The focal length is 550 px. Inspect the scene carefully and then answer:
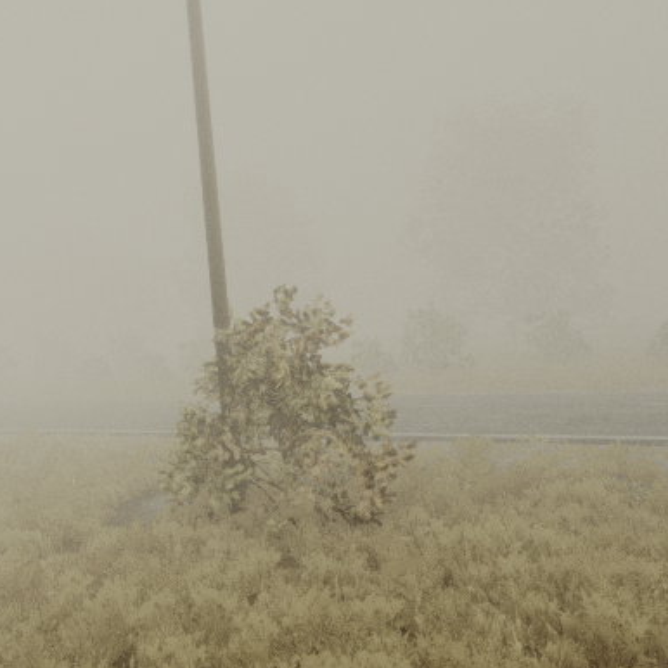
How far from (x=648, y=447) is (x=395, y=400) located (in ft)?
26.8

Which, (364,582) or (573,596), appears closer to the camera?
(573,596)

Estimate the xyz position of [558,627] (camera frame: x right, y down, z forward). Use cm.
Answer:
(218, 291, 607)

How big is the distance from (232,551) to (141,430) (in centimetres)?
1033

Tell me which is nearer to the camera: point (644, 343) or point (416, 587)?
point (416, 587)

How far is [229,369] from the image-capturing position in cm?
852

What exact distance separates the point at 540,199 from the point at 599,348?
1061cm

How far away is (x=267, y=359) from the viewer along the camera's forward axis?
29.5ft

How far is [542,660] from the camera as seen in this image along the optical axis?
518cm

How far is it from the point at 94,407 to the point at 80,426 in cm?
426

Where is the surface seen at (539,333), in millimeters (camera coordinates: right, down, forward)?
(10716, -147, 31344)

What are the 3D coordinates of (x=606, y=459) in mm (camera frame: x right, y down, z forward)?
(4480, 2069, 10123)

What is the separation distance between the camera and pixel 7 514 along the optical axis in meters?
8.80

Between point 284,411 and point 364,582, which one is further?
point 284,411

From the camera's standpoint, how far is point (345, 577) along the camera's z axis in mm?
7054

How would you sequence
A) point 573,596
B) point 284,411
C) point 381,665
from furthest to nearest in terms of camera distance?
point 284,411, point 573,596, point 381,665

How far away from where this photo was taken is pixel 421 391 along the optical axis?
23322 mm

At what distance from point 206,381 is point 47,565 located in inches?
136

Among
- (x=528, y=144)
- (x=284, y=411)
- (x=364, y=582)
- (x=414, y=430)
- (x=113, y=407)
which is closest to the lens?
(x=364, y=582)

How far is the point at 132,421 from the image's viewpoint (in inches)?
724
